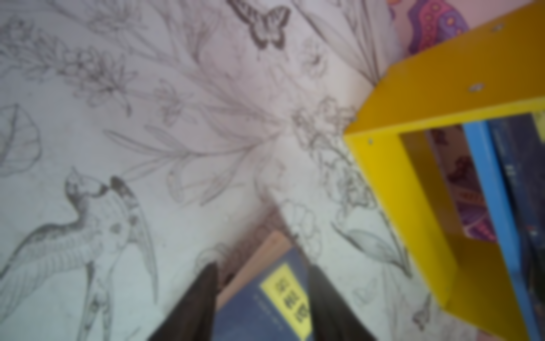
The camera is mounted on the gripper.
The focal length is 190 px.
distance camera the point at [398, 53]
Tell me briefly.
Close to 39.8 centimeters.

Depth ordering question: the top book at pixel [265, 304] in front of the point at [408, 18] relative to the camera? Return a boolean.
True

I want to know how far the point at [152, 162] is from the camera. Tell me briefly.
Estimated at 17.2 centimeters.

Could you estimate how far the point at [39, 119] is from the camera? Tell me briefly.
Estimated at 13.7 centimeters.

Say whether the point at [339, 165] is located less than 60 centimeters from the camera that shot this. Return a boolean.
True

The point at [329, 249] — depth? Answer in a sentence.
It's 28.0 centimeters away.

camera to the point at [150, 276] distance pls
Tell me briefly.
Roughly 16.9 centimeters from the viewpoint.

